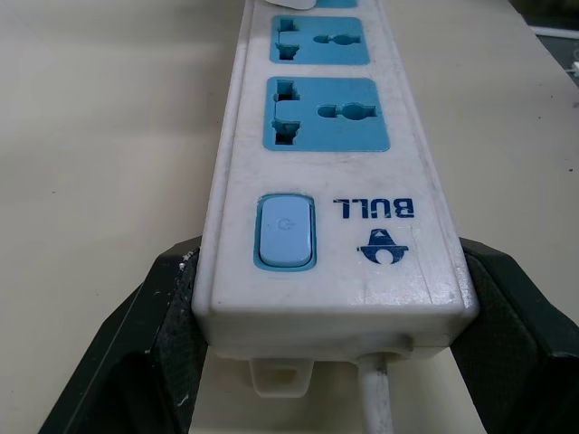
### Find the depth of the blue switch at x=286, y=233. Use a full sentence.
From the look of it, the blue switch at x=286, y=233 is 76 millimeters from the camera.

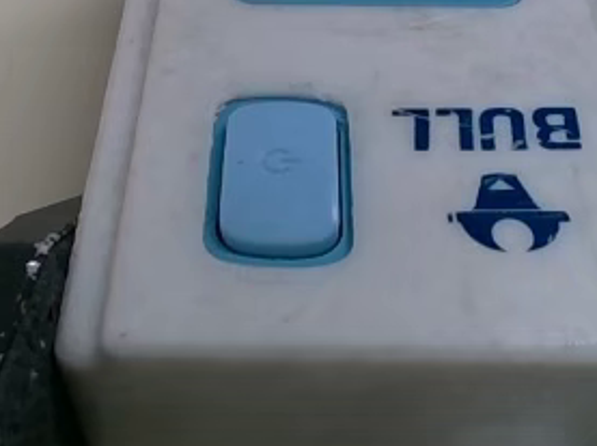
### Find the depth of the point at x=212, y=132. Use a full sentence.
From the look of it, the point at x=212, y=132 is 79 millimeters from the camera.

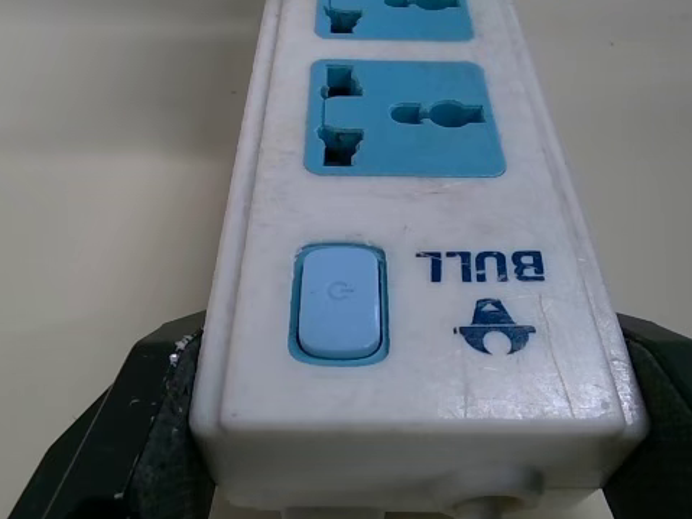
### Find the depth of the blue switch at x=338, y=302. Use a full sentence.
From the look of it, the blue switch at x=338, y=302 is 77 millimeters from the camera.

